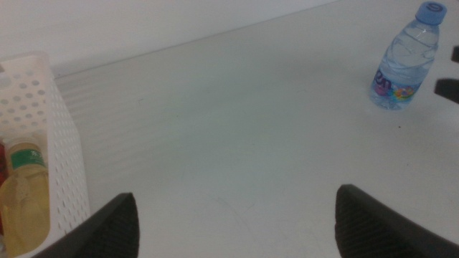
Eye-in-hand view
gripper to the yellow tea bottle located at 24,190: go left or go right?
left
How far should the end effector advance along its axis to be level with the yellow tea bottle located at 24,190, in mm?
roughly 213mm
